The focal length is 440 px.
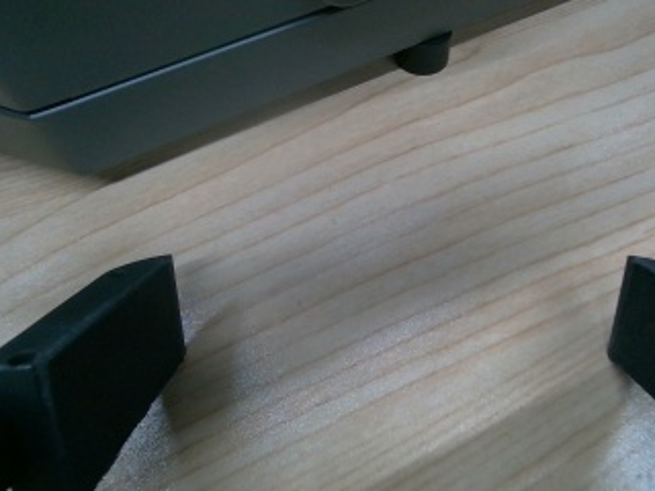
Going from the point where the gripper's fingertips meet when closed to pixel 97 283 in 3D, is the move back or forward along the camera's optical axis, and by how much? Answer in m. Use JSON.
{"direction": "back", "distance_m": 0.029}

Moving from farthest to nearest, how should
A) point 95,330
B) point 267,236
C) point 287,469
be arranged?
point 267,236, point 287,469, point 95,330

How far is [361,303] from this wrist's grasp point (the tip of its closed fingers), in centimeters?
2.0

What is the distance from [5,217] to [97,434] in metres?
0.114

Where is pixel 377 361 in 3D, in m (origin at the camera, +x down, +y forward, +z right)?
(0.031, 0.120, 0.014)

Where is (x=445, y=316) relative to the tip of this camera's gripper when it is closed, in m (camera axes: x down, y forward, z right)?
(0.014, 0.013, 0.018)

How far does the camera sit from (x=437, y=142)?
155 millimetres

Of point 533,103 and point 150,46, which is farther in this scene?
point 533,103

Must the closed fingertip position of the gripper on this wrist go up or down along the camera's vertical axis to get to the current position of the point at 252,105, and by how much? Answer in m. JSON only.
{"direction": "up", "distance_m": 0.054}

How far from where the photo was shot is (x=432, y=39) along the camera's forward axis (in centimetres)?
16.5

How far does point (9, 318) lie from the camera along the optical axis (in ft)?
0.430

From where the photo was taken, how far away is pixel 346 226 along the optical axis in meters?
0.141

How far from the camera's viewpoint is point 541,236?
13.6 centimetres

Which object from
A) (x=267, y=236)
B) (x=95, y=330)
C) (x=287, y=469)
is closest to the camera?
(x=95, y=330)

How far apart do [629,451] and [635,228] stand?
0.223 feet

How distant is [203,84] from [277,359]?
83 mm

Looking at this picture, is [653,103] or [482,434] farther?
[653,103]

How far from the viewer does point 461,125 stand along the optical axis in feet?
0.521

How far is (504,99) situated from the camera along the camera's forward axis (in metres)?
0.164

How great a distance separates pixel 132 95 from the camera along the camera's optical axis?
0.125 meters

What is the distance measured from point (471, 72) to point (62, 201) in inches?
6.13

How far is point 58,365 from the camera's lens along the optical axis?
0.059m

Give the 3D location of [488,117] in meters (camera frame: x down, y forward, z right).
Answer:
(-0.047, 0.160, 0.059)

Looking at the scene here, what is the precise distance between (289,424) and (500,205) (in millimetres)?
93

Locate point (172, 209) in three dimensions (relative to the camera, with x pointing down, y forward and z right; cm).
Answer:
(-1.2, 14.7, -5.0)

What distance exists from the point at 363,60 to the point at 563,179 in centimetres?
8.0

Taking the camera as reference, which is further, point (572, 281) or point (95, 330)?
point (572, 281)
